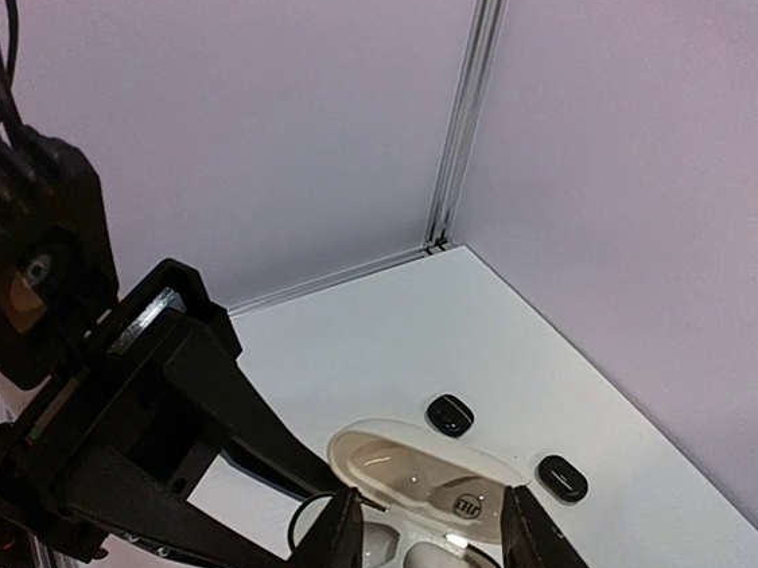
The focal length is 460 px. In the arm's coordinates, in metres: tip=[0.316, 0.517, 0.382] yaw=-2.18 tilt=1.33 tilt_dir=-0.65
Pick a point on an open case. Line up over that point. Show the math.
Open case: at (424, 469)
Where the gripper would land: (418, 537)
Offset right in the picture ≈ 0.001 m
Offset up in the picture ≈ 0.015 m
Picture right, in the arm's axes = (cos(yaw), sin(yaw)) = (cos(-2.18), sin(-2.18)) = (-0.572, -0.820)
Picture up, in the arm's axes = (-sin(yaw), cos(yaw)) = (0.820, -0.572)
Move = offset right * picture right + offset up * picture up = 0.001 * (-0.572, -0.820) + 0.015 * (0.820, -0.572) = (0.012, -0.009) m
Goal = tip + move = (0.316, 0.517) + (0.012, -0.009) = (0.328, 0.508) m
Distance to move = sqrt(0.012^2 + (-0.009)^2) = 0.015 m
Lined up before the move (within 0.02 m)? 0.015 < 0.02, so yes
